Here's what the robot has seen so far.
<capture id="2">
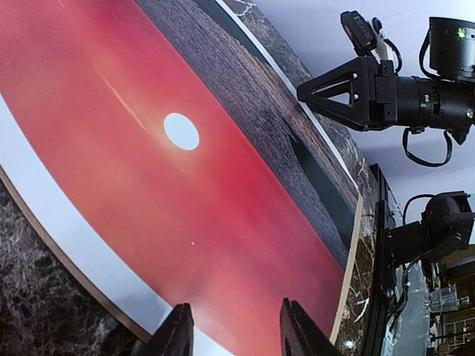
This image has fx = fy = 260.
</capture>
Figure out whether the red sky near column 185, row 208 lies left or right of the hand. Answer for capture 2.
Left
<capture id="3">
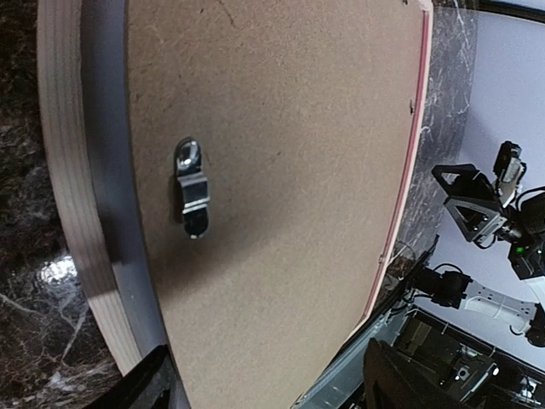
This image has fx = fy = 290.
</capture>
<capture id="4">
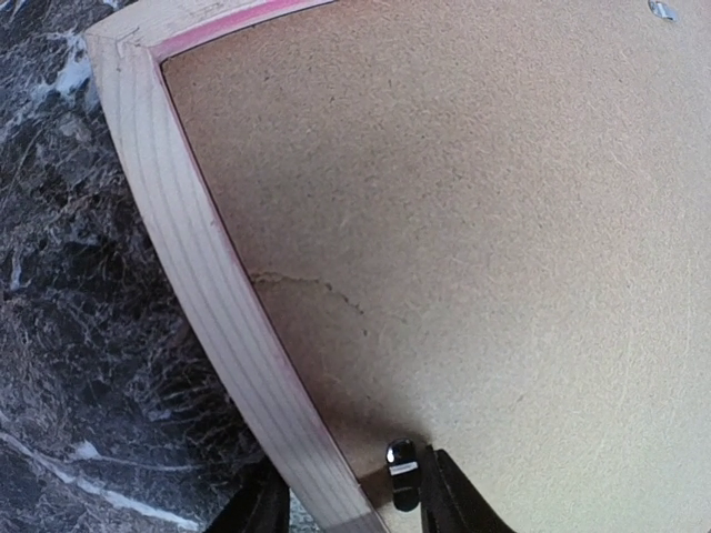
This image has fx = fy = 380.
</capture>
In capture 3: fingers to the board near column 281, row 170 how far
0.091 metres
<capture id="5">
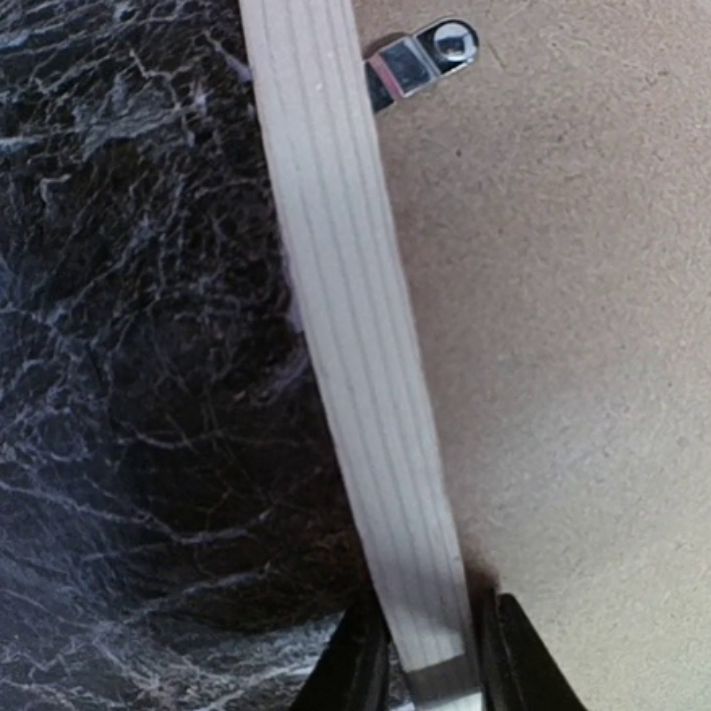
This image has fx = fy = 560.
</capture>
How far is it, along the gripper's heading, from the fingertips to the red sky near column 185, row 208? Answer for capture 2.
0.054 metres
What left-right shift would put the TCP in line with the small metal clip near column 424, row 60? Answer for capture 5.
Left 0.002 metres
